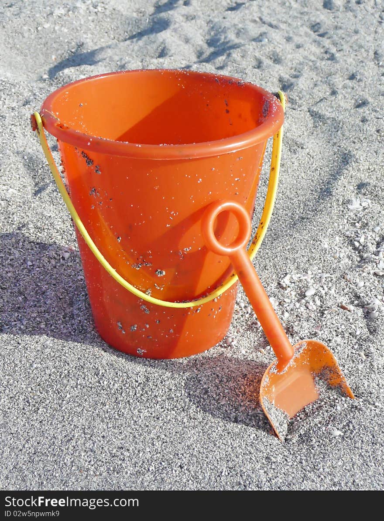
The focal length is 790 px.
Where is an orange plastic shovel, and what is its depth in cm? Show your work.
Location: (291, 359)
Endpoints: (216, 202), (306, 405)
Span in the image = sqrt((306 - 216)^2 + (405 - 202)^2) = 222 px
True span ≈ 17.1 cm
Depth = focal length * true span / span in the image = 790 * 17.1 / 222 = 60.9 cm
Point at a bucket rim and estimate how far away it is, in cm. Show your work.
Location: (163, 149)
Endpoints: (44, 126), (280, 126)
Span in the image = 280 - 44 = 236 px
True span ≈ 16.1 cm
Depth = focal length * true span / span in the image = 790 * 16.1 / 236 = 53.9 cm
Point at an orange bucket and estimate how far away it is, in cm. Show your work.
Location: (159, 195)
Endpoints: (155, 357), (161, 69)
Span in the image = sqrt((161 - 155)^2 + (357 - 69)^2) = 288 px
True span ≈ 22.1 cm
Depth = focal length * true span / span in the image = 790 * 22.1 / 288 = 60.6 cm
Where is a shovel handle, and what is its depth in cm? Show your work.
Location: (248, 275)
Endpoints: (215, 202), (286, 365)
Span in the image = sqrt((286 - 215)^2 + (365 - 202)^2) = 178 px
True span ≈ 13.5 cm
Depth = focal length * true span / span in the image = 790 * 13.5 / 178 = 59.9 cm
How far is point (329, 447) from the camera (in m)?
0.575
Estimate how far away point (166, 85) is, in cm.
65.5
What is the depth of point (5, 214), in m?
0.807
